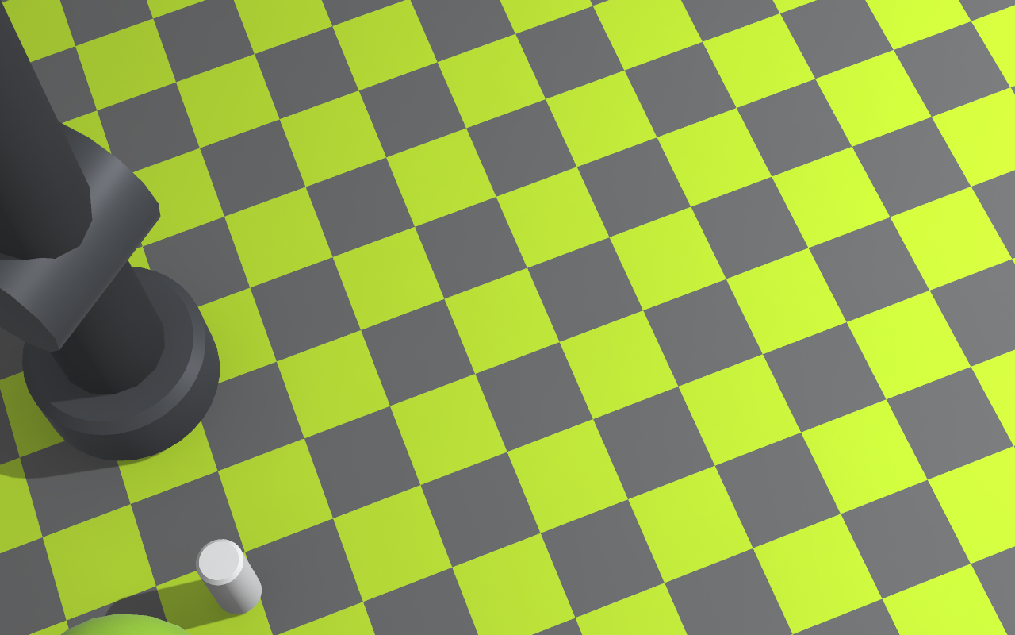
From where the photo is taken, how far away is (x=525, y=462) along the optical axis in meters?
0.78

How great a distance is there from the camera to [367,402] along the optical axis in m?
0.80

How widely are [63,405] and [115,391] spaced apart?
0.02 meters

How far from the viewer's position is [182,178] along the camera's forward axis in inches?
33.46

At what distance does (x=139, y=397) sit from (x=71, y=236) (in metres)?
0.12

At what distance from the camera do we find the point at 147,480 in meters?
0.79

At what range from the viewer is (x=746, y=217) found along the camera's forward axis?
0.82 m

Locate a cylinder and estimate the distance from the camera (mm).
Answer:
(228, 576), 728 mm

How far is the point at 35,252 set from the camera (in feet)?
2.17

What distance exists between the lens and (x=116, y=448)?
2.552 feet

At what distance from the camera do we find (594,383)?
0.79 metres

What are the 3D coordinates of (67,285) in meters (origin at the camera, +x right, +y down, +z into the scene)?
(-0.150, -0.011, 0.673)

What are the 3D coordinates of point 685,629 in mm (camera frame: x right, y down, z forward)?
(67, 118, 746)

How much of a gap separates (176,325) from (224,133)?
0.376ft

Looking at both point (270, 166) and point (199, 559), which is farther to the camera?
point (270, 166)

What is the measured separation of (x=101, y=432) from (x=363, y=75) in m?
0.20

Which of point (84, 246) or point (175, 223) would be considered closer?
point (84, 246)

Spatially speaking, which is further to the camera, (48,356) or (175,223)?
(175,223)
